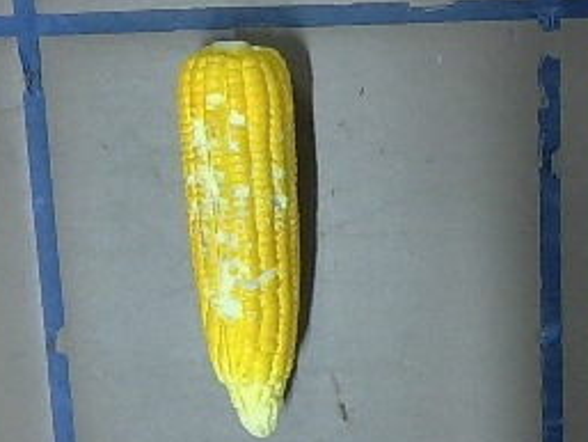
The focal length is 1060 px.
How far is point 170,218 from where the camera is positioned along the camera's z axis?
51.0cm

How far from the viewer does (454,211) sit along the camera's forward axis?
492mm

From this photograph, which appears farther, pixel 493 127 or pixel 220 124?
pixel 493 127

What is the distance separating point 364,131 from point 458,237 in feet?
0.218

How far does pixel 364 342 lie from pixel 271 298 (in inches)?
2.70

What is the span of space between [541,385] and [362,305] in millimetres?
94

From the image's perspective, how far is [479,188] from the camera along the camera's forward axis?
0.488 metres

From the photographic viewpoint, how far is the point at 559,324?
1.640 ft

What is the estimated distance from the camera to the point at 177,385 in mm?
531

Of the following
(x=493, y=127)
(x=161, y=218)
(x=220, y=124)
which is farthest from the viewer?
(x=161, y=218)

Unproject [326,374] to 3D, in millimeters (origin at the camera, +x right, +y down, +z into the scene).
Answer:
(16, 73, 521)

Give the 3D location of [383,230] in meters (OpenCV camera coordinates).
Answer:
(0.042, 0.004, 0.498)

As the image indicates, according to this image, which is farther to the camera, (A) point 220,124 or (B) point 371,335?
(B) point 371,335

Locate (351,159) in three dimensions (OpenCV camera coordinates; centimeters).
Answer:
(2.6, -2.9, 49.1)

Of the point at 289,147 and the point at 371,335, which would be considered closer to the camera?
the point at 289,147

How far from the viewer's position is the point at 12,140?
1.666ft

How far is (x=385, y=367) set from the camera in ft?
1.693

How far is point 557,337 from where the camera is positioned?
0.502 metres

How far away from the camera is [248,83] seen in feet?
1.454

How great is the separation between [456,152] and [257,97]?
0.101 meters

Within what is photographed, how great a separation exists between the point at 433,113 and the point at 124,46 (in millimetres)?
144

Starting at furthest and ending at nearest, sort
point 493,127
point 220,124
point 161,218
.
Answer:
point 161,218, point 493,127, point 220,124

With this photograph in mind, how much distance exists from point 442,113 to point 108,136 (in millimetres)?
155
